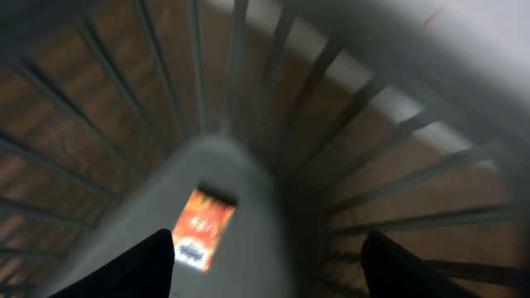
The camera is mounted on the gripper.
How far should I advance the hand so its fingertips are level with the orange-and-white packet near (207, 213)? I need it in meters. Roughly 0.199 m
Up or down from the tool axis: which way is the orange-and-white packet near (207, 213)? Down
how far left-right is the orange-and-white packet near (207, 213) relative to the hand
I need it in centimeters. Left by 7.5 cm
